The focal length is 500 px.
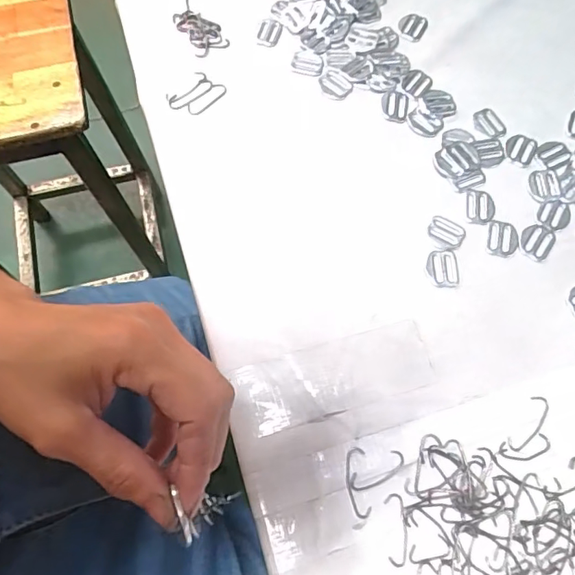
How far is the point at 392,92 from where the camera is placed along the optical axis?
1.376 feet

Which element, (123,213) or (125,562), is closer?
(125,562)

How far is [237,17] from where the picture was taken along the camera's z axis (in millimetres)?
443

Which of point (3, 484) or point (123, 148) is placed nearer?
point (3, 484)

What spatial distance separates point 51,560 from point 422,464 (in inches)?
9.09

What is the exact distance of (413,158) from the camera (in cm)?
39.8

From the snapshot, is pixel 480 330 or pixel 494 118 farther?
pixel 494 118

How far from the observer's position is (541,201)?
0.39 m

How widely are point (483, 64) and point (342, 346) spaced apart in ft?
0.95

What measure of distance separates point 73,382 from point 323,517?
18.5 cm

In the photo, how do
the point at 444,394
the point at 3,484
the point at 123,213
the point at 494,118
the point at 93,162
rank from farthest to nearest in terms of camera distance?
the point at 123,213 → the point at 93,162 → the point at 494,118 → the point at 444,394 → the point at 3,484

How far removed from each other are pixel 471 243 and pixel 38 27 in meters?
0.63

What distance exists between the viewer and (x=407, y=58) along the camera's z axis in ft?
1.42

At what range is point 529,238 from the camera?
0.37m

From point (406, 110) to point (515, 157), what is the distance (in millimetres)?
96

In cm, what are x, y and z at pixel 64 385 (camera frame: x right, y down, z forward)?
(-8.5, 3.7, 18.9)

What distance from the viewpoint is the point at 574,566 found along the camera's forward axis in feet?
0.98

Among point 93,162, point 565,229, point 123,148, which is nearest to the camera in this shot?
point 565,229

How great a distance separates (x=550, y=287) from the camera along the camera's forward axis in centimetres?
36.1

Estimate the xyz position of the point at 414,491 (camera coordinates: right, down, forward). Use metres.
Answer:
(0.078, 0.126, 0.309)

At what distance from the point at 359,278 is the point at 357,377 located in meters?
0.07

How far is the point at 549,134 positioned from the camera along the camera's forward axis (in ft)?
1.34

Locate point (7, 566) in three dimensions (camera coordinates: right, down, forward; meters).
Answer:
(-0.151, 0.151, 0.269)
